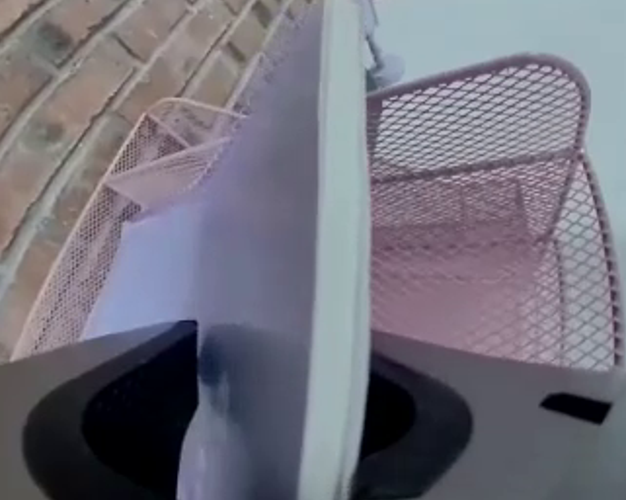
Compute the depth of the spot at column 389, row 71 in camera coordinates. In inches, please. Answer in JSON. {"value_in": 18.6}
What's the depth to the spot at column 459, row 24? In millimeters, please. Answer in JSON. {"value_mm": 463}
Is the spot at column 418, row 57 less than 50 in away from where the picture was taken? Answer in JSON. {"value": true}
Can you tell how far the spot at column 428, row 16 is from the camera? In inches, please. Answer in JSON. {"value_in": 20.1}
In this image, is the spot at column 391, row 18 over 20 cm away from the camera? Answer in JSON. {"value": true}
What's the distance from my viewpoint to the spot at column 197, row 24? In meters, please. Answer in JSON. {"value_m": 0.282}
